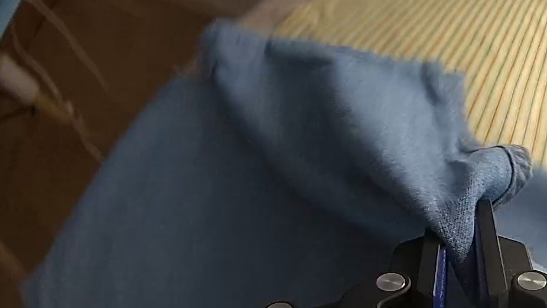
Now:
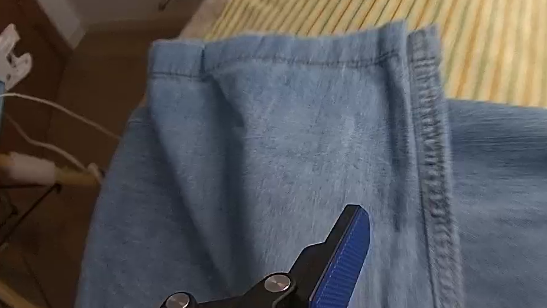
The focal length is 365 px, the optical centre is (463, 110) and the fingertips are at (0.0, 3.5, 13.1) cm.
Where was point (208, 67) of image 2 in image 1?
[276, 57]
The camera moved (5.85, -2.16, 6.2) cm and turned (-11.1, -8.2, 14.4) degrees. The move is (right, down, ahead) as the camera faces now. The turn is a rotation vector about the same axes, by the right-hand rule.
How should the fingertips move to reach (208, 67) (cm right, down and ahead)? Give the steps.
In image 1: (276, 57)
Lens distortion: too large to triangulate
Depth by eye ≈ 20.7 cm
Right of the camera ≈ -17.7 cm
Down from the camera ≈ -3.0 cm
From the fingertips = (right, down, depth) − fingertips = (-17.7, -3.0, 20.7) − (0.0, 3.5, 13.1) = (-17.7, -6.5, 7.6) cm
Would the fingertips close on that exact spot? no
